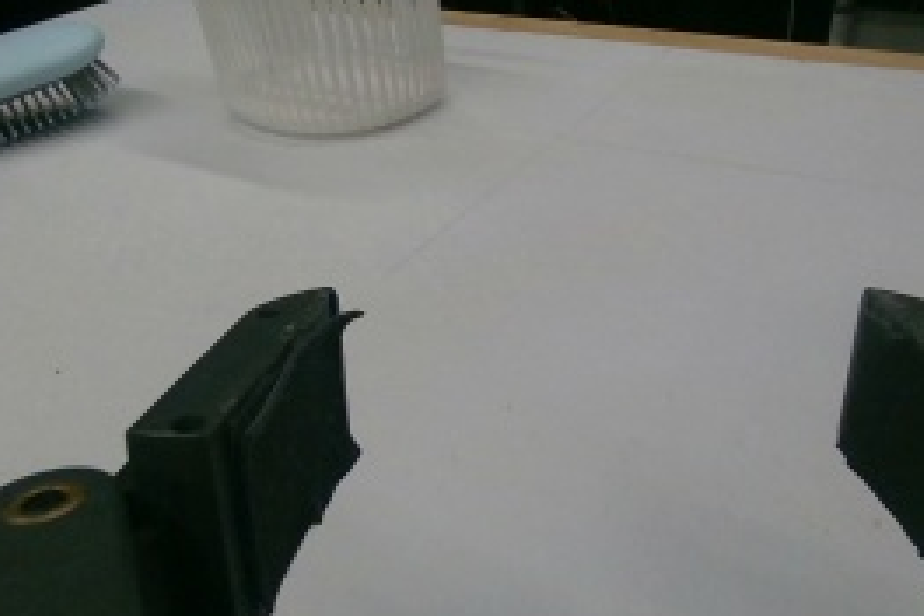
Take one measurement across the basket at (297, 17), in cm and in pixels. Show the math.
True size ≈ 11.4 cm
Endpoints: (205, 28), (438, 2)
Size in pixels = √((438 - 205)² + (28 - 2)²) = 234 px
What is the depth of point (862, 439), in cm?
9.6
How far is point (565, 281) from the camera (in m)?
0.265
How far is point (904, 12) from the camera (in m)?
1.427
